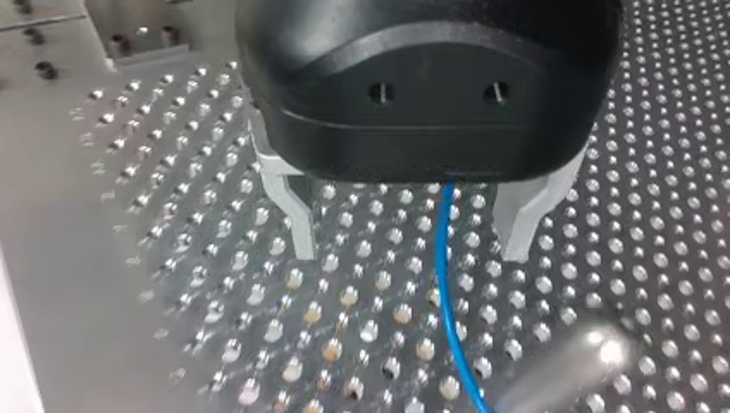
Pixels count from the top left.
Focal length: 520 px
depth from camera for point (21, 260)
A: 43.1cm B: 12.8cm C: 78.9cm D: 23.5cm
D

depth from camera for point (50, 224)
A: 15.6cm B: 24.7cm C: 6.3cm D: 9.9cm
B

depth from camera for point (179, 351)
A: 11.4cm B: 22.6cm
B

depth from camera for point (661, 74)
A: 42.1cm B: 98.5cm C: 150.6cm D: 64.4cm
A

